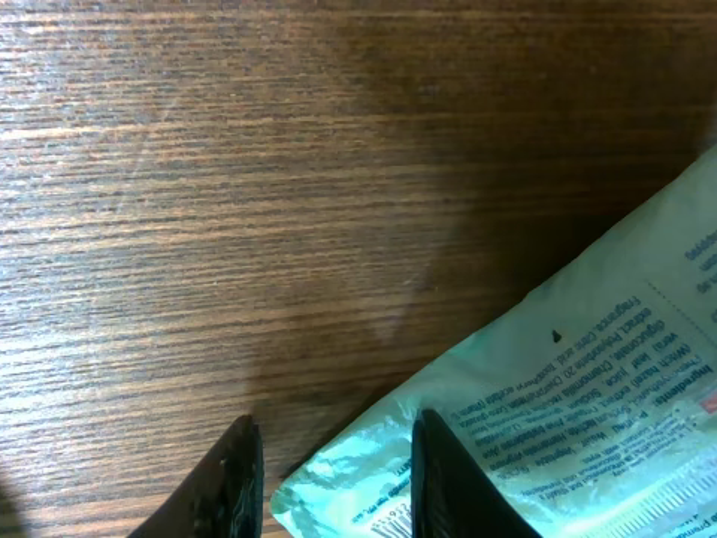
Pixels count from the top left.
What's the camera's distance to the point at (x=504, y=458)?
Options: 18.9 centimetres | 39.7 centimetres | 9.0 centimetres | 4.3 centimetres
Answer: 9.0 centimetres
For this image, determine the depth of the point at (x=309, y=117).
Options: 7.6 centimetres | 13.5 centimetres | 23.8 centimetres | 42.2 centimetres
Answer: 7.6 centimetres
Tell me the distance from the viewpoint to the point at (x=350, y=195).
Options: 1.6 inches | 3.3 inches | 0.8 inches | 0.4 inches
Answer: 3.3 inches
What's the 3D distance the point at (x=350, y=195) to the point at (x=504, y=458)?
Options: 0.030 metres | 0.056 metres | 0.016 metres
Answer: 0.056 metres
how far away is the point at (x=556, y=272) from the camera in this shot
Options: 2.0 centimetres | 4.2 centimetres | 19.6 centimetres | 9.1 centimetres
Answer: 9.1 centimetres
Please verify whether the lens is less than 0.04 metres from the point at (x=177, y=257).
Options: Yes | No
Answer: No
